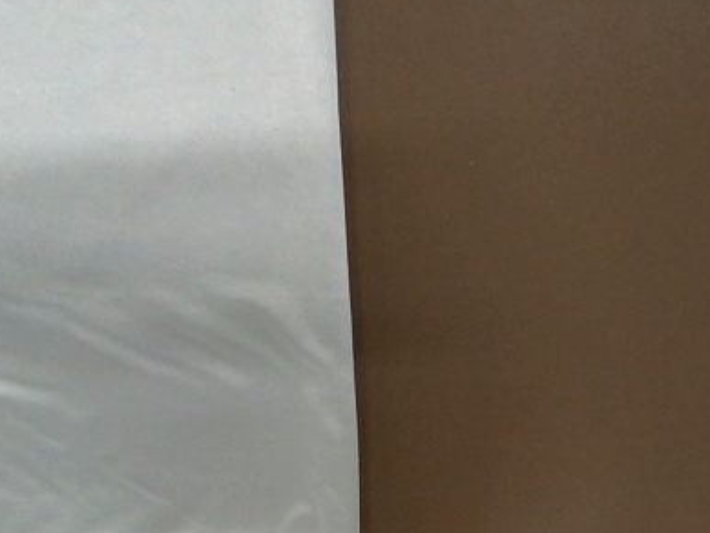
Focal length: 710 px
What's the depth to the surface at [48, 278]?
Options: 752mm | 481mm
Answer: 481mm
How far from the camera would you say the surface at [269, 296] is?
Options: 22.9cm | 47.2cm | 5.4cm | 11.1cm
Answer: 47.2cm
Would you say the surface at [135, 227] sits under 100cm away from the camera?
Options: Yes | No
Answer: Yes
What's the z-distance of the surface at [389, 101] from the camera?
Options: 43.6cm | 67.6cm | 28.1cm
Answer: 43.6cm
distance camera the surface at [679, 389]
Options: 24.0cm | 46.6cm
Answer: 46.6cm
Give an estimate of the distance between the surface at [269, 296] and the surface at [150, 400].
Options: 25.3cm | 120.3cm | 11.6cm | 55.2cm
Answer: 11.6cm
